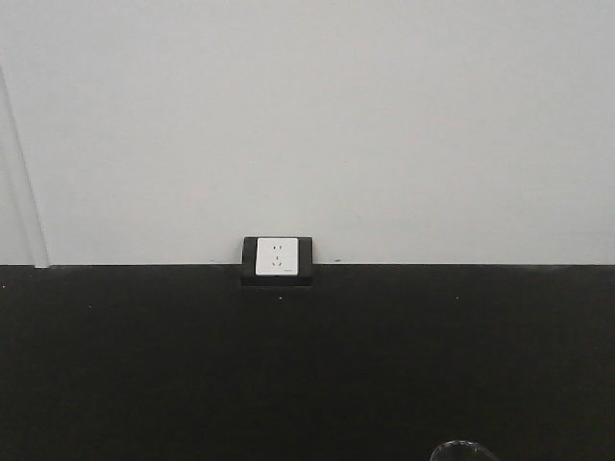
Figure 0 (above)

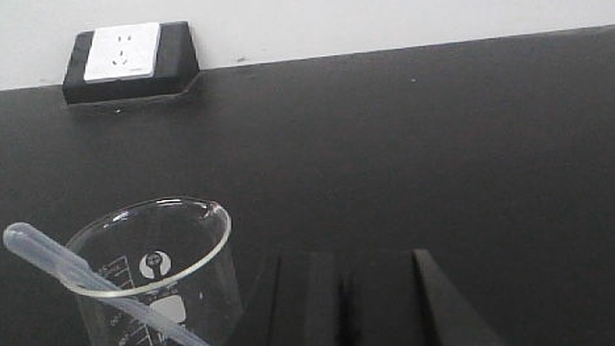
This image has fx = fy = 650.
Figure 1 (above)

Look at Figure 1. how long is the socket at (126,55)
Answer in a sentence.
In real life, the socket at (126,55) is about 152 mm long.

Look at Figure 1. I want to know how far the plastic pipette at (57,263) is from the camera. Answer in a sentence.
From where the picture was taken, the plastic pipette at (57,263) is about 263 mm away.

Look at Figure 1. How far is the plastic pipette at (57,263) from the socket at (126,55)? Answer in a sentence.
Taking depth into account, the plastic pipette at (57,263) and the socket at (126,55) are 568 mm apart.

